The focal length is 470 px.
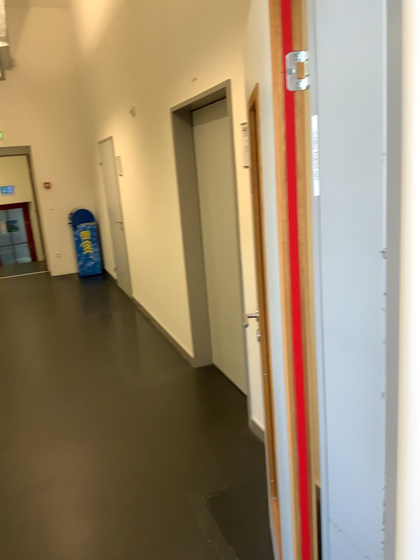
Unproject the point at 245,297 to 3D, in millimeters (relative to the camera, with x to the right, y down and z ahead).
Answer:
(205, 135, 2654)

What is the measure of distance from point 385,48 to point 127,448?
2.62m

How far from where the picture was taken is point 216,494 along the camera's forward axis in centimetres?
231

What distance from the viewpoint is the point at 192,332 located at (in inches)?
151

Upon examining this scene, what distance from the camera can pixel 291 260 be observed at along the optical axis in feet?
2.98

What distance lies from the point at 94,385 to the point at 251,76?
296 cm

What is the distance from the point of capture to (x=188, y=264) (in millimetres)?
3674

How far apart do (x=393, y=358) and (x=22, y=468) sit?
253 centimetres

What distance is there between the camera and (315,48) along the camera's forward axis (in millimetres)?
732

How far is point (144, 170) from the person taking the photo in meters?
4.31

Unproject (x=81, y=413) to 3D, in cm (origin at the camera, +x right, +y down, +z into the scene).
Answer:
(-88, 96, 319)

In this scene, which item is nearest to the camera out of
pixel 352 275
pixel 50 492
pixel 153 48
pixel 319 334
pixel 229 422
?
pixel 352 275

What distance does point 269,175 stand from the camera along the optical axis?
0.97m

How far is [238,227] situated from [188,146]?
43.4 inches

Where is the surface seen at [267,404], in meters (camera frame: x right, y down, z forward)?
(0.21, 0.47, 1.68)

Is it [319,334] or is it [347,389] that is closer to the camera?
[347,389]

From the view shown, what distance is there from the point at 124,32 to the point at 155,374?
3.12 m

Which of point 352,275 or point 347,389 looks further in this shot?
point 347,389

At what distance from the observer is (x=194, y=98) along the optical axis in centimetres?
288

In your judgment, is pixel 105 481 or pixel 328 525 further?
pixel 105 481

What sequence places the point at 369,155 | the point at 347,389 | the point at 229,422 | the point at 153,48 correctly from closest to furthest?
the point at 369,155
the point at 347,389
the point at 229,422
the point at 153,48

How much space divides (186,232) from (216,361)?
3.47 ft

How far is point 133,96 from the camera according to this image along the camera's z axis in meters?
4.27
